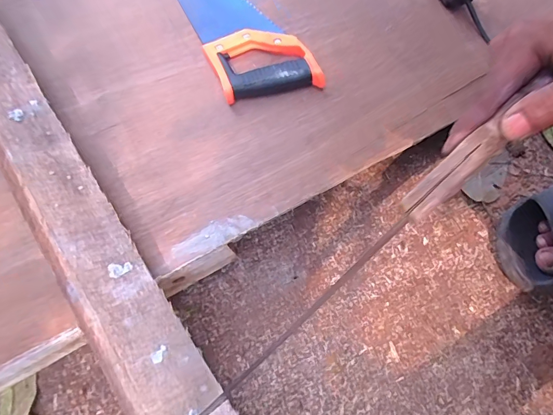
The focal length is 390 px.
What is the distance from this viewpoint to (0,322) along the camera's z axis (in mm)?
415

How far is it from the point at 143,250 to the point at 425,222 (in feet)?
1.063

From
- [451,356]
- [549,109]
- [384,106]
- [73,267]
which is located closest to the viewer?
[549,109]

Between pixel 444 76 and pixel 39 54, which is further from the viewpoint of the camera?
pixel 39 54

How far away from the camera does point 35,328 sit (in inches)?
16.04

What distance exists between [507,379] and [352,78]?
383mm

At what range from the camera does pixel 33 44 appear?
532 millimetres

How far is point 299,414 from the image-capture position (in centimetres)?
41.3

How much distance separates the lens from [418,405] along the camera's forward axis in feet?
1.324

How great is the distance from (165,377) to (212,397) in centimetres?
4.1

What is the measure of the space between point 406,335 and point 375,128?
0.238 metres

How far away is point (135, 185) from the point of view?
17.69 inches

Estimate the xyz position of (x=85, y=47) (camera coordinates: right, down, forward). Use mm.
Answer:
(-255, -218, 540)

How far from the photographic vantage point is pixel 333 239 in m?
0.478

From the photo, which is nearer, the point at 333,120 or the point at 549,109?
the point at 549,109

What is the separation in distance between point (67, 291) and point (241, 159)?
20.5 centimetres

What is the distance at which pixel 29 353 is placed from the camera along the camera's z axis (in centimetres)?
40.6

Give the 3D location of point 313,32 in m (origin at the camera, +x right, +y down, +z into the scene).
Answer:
(0.052, -0.238, 0.506)

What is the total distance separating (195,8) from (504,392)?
1.997 ft

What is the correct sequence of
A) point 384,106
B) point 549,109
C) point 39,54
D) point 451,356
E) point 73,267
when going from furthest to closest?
point 39,54
point 384,106
point 451,356
point 73,267
point 549,109

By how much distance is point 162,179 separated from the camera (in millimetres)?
448

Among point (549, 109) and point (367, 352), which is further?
point (367, 352)

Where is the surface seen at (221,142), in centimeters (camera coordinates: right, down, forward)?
(-6.3, -7.7, 46.0)
